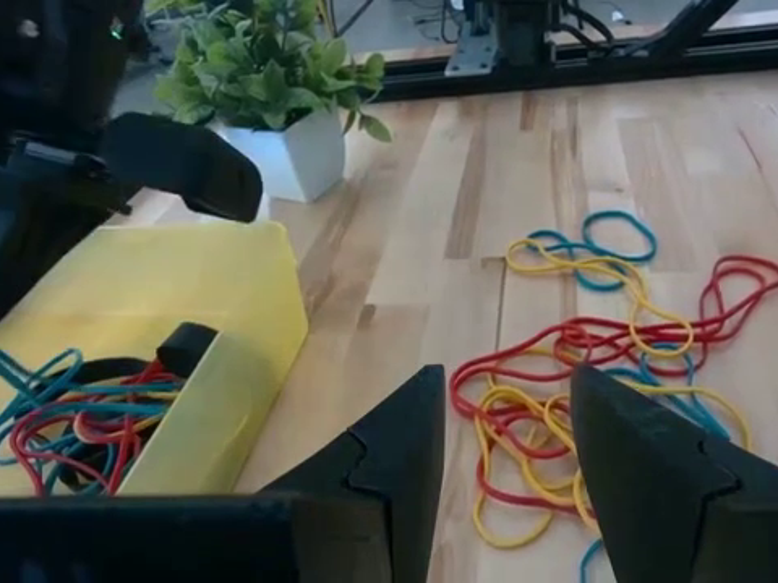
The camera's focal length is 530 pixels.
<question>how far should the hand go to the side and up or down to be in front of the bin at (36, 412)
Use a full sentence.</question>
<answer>The planar move that aligns the end effector with the bin at (36, 412) is 22.8cm to the left and 9.1cm down.</answer>
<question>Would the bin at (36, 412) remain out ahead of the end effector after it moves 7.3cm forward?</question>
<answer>yes</answer>
